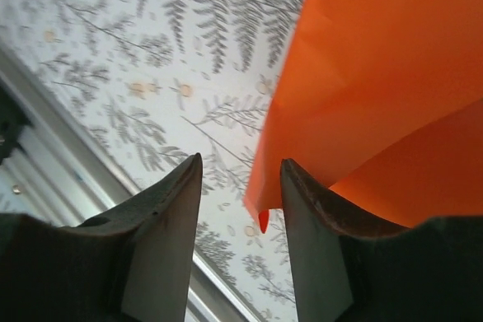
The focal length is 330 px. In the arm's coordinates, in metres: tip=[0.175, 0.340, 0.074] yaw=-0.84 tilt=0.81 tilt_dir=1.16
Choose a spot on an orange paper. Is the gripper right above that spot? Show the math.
Orange paper: at (396, 52)
Spot straight below the gripper: (278, 141)
Gap right in the image ≈ 0.063 m
Gap up in the image ≈ 0.052 m
Image right, in the arm's axes = (cos(yaw), sin(yaw)) = (cos(-0.84), sin(-0.84)) = (0.667, -0.745)
Image up, in the arm's axes = (-sin(yaw), cos(yaw)) = (0.745, 0.667)
Move = gap right * image right + gap up * image up = 0.063 * (0.667, -0.745) + 0.052 * (0.745, 0.667) = (0.081, -0.012) m
Goal = tip + move = (0.175, 0.340) + (0.081, -0.012) = (0.256, 0.328) m
Length of the move = sqrt(0.081^2 + (-0.012)^2) = 0.082 m
Lined up (within 0.02 m)? 0.082 >= 0.02, so no
